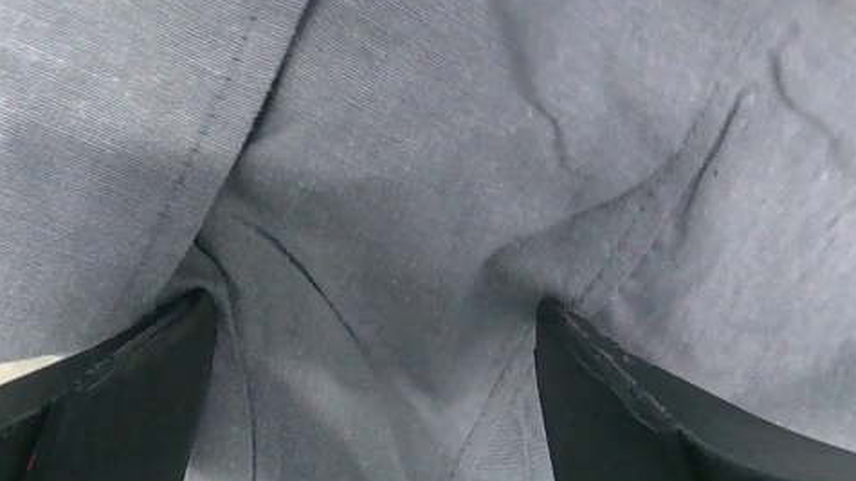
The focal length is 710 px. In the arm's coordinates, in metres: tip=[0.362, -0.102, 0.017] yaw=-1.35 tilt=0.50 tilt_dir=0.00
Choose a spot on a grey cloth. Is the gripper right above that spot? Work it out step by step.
Grey cloth: pixel (388, 71)
Spot straight below the gripper: (371, 313)
Error right in the picture ≈ 0.003 m
Error up in the picture ≈ 0.052 m
Picture right, in the arm's axes = (cos(yaw), sin(yaw)) = (cos(-1.35), sin(-1.35)) = (0.219, -0.976)
Picture up, in the arm's axes = (-sin(yaw), cos(yaw)) = (0.976, 0.219)
Move = error right × picture right + error up × picture up = 0.003 × (0.219, -0.976) + 0.052 × (0.976, 0.219) = (0.051, 0.008) m
Target = tip + move = (0.362, -0.102) + (0.051, 0.008) = (0.413, -0.094) m
Length of the move = √(0.051² + 0.008²) = 0.052 m
Lined up (within 0.02 m)? 0.052 ≥ 0.02, so no
